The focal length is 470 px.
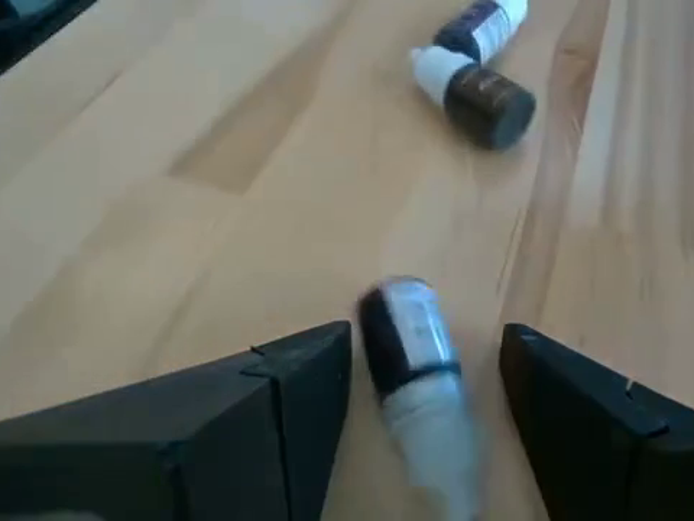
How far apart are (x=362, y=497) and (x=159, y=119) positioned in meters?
0.146

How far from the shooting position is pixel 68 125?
0.592 feet

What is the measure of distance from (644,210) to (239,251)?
11.5cm

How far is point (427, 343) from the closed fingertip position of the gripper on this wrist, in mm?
16

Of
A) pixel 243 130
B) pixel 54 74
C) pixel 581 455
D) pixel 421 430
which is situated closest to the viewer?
pixel 581 455

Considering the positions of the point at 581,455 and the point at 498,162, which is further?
the point at 498,162

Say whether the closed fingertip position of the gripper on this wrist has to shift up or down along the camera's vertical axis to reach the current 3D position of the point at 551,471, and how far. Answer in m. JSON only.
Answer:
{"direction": "down", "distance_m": 0.018}

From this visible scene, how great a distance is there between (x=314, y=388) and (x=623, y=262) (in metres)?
0.089

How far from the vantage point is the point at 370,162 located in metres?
0.149

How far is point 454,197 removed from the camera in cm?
13.7

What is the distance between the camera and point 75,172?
16.4 centimetres

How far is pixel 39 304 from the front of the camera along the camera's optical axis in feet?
0.442

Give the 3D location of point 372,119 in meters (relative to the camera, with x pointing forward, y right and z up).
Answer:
(0.161, 0.009, 0.048)

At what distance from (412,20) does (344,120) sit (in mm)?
66

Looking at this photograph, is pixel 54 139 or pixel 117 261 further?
pixel 54 139

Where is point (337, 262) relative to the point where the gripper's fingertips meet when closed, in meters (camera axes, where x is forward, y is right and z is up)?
(0.021, -0.023, 0.018)

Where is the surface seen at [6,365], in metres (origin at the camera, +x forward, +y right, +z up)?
(0.125, -0.085, -0.026)

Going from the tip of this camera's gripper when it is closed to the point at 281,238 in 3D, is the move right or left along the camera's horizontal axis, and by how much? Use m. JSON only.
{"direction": "left", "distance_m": 0.039}

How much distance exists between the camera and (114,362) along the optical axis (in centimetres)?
12.1

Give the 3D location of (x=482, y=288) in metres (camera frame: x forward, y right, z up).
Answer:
(0.118, 0.035, -0.007)

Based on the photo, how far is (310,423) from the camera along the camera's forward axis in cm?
7.4

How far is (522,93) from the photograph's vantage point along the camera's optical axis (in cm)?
13.8

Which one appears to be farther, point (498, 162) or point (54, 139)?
point (54, 139)

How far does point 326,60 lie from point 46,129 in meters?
0.105

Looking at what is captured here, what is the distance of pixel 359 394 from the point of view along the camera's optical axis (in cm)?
10.7

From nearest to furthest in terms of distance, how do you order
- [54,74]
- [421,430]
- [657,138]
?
1. [421,430]
2. [657,138]
3. [54,74]

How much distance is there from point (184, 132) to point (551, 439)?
0.492ft
